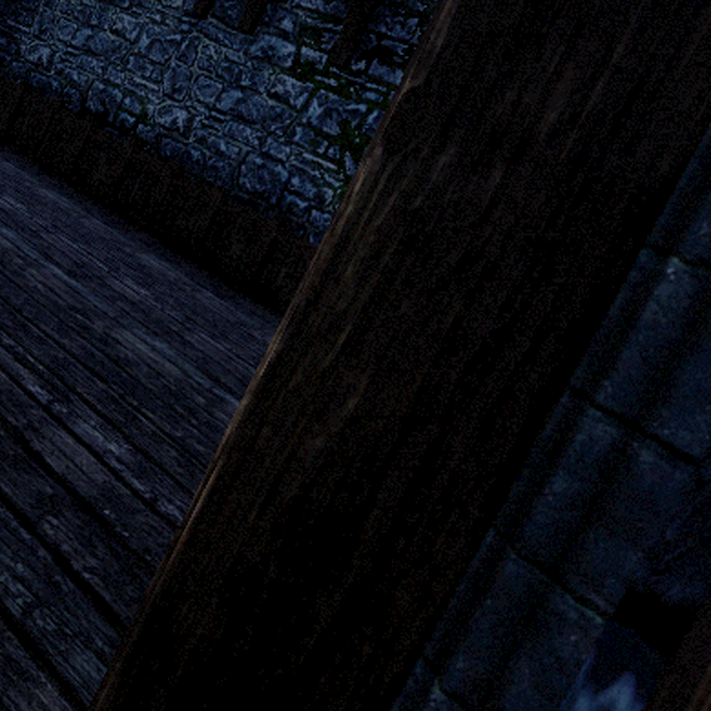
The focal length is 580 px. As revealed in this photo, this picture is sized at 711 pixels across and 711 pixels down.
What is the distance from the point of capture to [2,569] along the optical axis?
1826 millimetres

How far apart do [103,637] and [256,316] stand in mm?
4894

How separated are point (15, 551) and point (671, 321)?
2.02m

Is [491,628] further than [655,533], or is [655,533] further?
[491,628]

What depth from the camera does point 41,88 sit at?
31.1 ft

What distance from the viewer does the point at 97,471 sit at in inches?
98.1

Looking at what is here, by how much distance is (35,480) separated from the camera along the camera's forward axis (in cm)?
225

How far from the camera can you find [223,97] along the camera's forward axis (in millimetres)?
8008

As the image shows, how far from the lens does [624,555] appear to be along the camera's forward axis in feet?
1.97

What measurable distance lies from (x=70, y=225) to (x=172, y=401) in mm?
3864

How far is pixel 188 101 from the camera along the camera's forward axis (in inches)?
325

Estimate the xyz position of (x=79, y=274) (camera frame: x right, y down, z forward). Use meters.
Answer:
(-2.33, -0.71, 4.76)

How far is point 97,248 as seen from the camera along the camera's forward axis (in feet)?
19.1

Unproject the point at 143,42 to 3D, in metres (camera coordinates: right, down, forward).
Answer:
(-3.43, -5.04, 8.60)

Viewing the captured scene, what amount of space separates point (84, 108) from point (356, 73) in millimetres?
4921

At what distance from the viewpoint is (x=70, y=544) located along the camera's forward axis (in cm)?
206

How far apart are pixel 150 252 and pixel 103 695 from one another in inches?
253

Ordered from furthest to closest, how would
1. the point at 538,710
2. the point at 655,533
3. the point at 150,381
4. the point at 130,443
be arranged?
1. the point at 150,381
2. the point at 130,443
3. the point at 538,710
4. the point at 655,533

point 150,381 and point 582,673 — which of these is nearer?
point 582,673

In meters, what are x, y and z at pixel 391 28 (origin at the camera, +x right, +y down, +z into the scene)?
(0.45, -4.25, 7.01)

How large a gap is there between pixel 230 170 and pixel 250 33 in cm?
201

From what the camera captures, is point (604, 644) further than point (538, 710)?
Yes

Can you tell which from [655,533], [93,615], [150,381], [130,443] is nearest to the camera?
[655,533]
